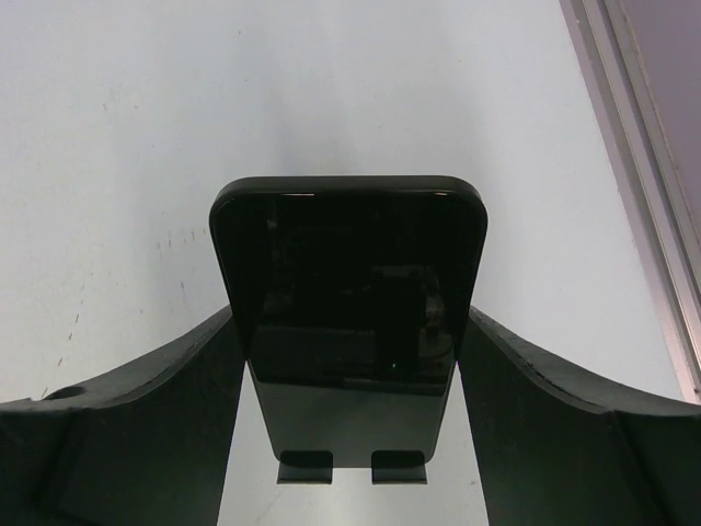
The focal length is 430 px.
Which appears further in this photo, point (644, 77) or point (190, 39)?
point (644, 77)

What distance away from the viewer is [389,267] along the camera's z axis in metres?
0.12

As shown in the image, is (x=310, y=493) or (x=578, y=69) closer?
(x=310, y=493)

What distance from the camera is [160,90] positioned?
0.27 m

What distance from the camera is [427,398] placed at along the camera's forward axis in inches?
6.14

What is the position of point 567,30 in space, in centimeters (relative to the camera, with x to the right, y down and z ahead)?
(13.9, -15.4, 27.7)

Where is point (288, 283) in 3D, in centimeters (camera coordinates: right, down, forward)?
(-1.9, 0.5, 12.2)

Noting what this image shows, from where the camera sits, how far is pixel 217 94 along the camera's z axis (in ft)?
0.88

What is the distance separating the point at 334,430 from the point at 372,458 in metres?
0.03

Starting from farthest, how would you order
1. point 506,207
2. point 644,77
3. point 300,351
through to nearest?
point 644,77
point 506,207
point 300,351

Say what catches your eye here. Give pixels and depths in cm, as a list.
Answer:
- phone (348, 297): 12.5 cm

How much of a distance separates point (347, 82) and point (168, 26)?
0.12m

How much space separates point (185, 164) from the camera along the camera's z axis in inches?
10.35

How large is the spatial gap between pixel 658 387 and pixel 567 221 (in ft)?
0.36

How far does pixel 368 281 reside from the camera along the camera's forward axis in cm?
12.0

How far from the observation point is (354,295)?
12.4 centimetres

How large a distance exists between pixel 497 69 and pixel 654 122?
11.6cm

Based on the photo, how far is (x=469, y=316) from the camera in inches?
5.15
